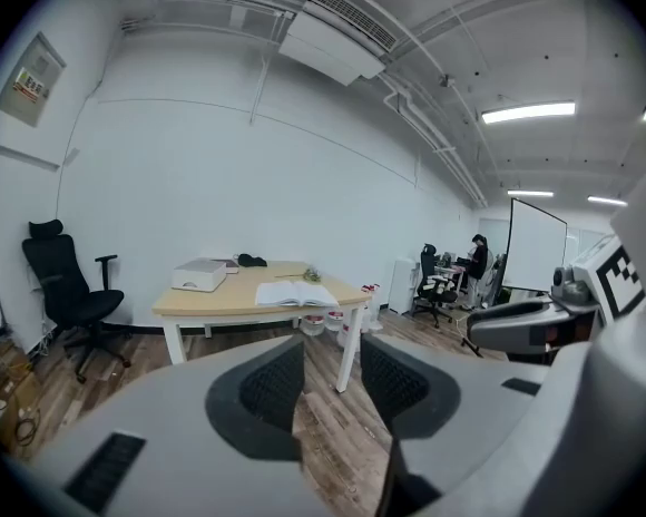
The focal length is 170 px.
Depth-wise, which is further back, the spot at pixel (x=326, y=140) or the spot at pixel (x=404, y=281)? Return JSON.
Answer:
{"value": "spot at pixel (x=404, y=281)"}
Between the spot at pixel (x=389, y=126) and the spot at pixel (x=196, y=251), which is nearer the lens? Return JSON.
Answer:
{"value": "spot at pixel (x=196, y=251)"}
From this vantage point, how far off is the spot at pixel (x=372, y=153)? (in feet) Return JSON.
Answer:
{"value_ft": 6.6}
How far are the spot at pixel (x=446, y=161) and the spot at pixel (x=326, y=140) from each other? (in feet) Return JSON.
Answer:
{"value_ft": 8.0}
